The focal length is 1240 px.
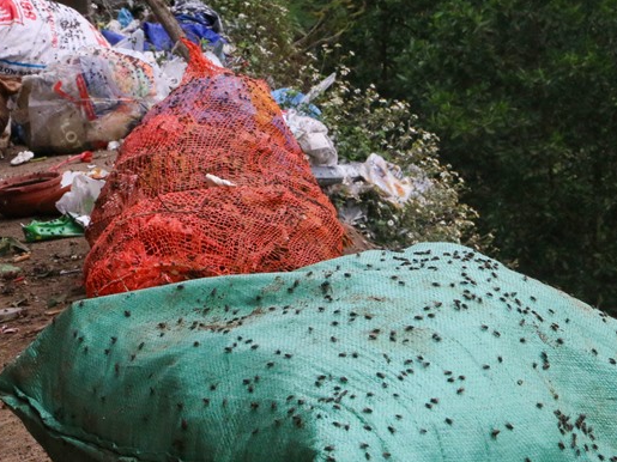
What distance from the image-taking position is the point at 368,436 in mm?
2010

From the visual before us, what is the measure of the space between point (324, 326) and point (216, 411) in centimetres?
27

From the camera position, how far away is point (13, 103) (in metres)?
7.88

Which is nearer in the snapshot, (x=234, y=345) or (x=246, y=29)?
(x=234, y=345)

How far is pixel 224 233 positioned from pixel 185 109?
0.93 m

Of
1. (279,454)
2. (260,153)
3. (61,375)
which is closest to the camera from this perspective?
(279,454)

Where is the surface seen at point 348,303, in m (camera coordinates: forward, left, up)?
(2.38, -0.08, -0.14)

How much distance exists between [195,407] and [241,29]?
277 inches

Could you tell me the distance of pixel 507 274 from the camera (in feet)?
8.60

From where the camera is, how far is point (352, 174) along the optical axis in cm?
624

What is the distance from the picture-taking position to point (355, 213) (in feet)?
20.2

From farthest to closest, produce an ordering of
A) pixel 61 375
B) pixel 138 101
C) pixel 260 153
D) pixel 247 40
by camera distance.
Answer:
1. pixel 247 40
2. pixel 138 101
3. pixel 260 153
4. pixel 61 375

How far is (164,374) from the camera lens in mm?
2284

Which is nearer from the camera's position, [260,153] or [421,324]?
[421,324]

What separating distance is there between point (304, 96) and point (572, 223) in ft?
10.7

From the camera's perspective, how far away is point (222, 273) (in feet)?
11.9

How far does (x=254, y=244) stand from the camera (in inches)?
146

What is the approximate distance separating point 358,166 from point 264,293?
3.86 m

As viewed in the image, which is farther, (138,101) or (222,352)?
(138,101)

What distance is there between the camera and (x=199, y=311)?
2.48 metres

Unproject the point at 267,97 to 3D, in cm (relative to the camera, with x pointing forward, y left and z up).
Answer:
(474, 16, 51)

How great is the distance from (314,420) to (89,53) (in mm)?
5966

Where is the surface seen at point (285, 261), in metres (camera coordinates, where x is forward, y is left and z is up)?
(3.77, 0.07, -0.09)
